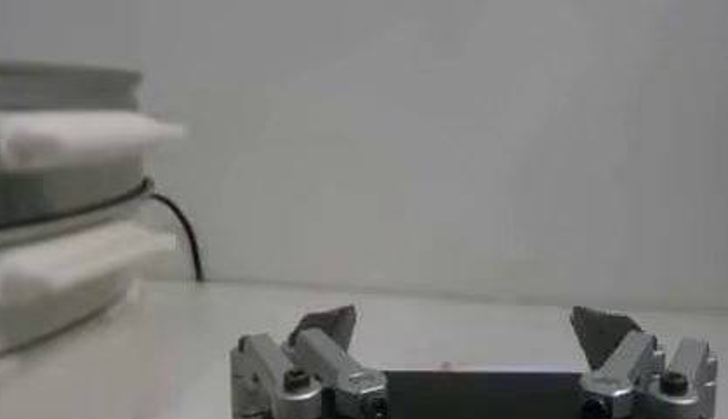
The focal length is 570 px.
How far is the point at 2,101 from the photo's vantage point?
10.60 inches

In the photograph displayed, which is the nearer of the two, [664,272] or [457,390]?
[457,390]

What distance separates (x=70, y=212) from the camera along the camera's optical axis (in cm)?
30.1

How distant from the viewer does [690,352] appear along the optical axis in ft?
0.518

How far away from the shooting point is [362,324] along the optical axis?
0.533 metres

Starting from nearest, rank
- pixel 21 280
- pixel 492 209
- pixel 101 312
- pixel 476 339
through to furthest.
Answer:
pixel 21 280 → pixel 101 312 → pixel 476 339 → pixel 492 209

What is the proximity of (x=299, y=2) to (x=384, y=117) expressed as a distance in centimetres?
14.3

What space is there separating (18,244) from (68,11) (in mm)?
467

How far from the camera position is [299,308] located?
0.572 metres

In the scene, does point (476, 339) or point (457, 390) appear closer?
point (457, 390)

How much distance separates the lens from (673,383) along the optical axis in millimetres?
141

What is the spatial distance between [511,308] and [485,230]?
0.082 meters

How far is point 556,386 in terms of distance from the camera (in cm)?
15.7

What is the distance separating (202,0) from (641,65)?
0.444 m

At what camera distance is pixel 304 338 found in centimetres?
18.3

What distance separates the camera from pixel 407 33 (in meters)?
0.547

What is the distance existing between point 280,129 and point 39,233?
33.8 cm

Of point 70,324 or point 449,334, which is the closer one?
point 70,324

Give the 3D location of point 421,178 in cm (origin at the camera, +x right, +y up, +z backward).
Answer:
(5.9, 3.2, -57.3)

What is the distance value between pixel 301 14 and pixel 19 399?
0.412 meters

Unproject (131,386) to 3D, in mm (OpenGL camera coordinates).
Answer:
(-137, -105, -365)

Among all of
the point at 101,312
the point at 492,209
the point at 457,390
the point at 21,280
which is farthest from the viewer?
the point at 492,209

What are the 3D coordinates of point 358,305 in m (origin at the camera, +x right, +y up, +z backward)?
(-0.003, -0.094, -0.576)
